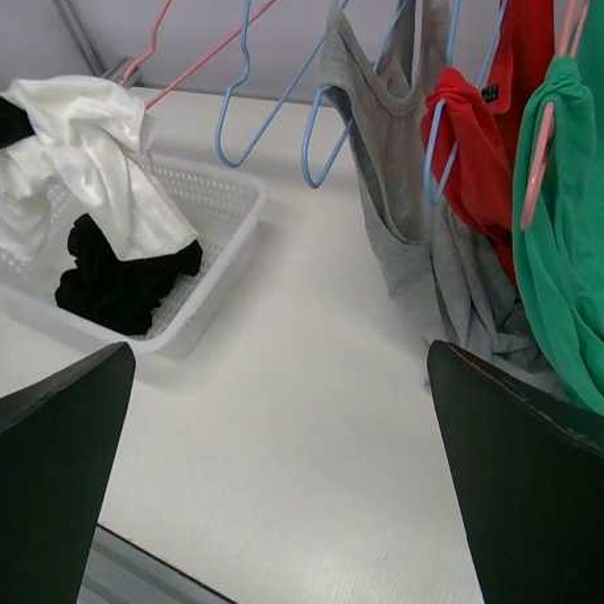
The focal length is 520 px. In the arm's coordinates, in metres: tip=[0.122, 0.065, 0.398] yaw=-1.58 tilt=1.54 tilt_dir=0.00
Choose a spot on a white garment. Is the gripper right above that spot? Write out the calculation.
White garment: pixel (89, 122)
Where the gripper would land: (366, 576)
Error right in the image ~ -0.186 m
Error up in the image ~ 0.302 m
Image right, in the arm's axes = (cos(yaw), sin(yaw)) = (cos(-1.58), sin(-1.58)) = (-0.009, -1.000)
Image up, in the arm's axes = (-sin(yaw), cos(yaw)) = (1.000, -0.009)
Move = error right * image right + error up * image up = -0.186 * (-0.009, -1.000) + 0.302 * (1.000, -0.009) = (0.304, 0.183) m
Target = tip + move = (0.122, 0.065) + (0.304, 0.183) = (0.426, 0.248) m
Distance to move = sqrt(0.304**2 + 0.183**2) = 0.355 m
Lined up (within 0.02 m)? 0.355 >= 0.02, so no
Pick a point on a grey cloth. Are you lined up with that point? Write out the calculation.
Grey cloth: pixel (450, 286)
Where the gripper would land: (366, 576)
Error right in the image ~ 0.109 m
Error up in the image ~ 0.236 m
Image right, in the arm's axes = (cos(yaw), sin(yaw)) = (cos(-1.58), sin(-1.58)) = (-0.009, -1.000)
Image up, in the arm's axes = (-sin(yaw), cos(yaw)) = (1.000, -0.009)
Move = error right * image right + error up * image up = 0.109 * (-0.009, -1.000) + 0.236 * (1.000, -0.009) = (0.235, -0.111) m
Target = tip + move = (0.122, 0.065) + (0.235, -0.111) = (0.357, -0.046) m
Distance to move = sqrt(0.235**2 + (-0.111)**2) = 0.260 m
Lined up (within 0.02 m)? 0.260 >= 0.02, so no
